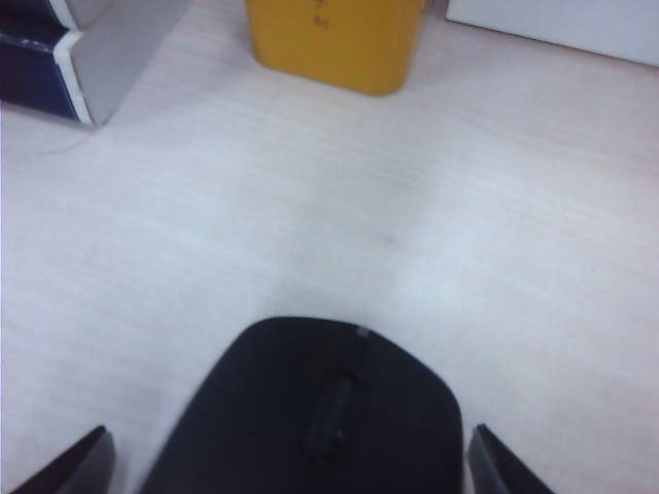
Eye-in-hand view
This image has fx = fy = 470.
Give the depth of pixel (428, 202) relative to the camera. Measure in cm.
14.9
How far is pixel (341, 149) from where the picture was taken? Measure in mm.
157
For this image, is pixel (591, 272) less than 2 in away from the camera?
no
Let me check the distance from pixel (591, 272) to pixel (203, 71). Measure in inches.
5.8
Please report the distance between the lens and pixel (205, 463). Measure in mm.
95
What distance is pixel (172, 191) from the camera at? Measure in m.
0.148
